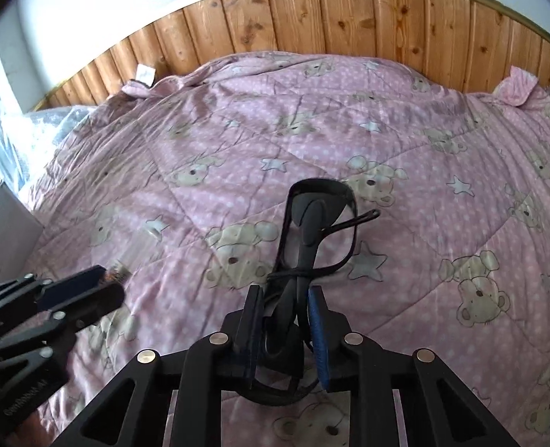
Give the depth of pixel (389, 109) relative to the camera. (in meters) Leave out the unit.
0.266
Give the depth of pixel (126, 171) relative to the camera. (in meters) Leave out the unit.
0.291
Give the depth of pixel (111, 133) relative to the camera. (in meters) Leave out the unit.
0.427
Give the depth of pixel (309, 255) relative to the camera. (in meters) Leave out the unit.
0.134
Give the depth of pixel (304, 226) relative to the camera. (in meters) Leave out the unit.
0.145
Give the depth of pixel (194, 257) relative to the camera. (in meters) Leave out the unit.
0.178
